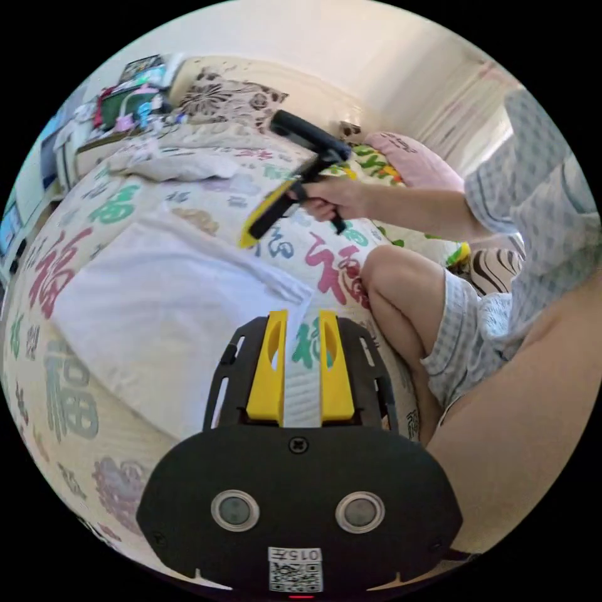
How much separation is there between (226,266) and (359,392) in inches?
11.14

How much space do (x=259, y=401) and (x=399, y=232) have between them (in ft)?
2.764

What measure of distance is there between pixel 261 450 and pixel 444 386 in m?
0.422

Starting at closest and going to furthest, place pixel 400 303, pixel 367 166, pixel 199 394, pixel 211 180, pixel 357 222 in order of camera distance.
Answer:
1. pixel 199 394
2. pixel 400 303
3. pixel 211 180
4. pixel 357 222
5. pixel 367 166

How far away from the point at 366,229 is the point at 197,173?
2.003ft

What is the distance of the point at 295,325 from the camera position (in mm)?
286

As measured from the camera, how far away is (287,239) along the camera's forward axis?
1.268ft

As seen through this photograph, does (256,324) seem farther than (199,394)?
No

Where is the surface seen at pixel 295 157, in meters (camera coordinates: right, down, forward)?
(-0.043, -0.839, 0.774)

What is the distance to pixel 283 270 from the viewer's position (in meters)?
0.332

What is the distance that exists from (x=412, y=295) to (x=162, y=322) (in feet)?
1.435

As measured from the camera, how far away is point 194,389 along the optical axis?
18.2cm

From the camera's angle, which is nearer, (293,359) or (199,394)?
(199,394)

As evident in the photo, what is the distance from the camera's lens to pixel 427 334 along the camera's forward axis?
0.305 meters

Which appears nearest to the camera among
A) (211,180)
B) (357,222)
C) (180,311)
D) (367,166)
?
(180,311)

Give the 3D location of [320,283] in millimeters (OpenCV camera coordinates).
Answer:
(37, -47, 357)

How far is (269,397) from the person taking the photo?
0.066 m

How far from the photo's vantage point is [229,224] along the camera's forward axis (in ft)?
1.118

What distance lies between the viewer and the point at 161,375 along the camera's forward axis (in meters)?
0.169

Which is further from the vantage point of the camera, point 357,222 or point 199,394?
point 357,222

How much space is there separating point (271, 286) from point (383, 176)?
92.7cm

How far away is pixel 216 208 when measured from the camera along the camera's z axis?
0.352 m

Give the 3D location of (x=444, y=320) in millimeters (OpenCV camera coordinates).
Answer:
(273, 27, 272)
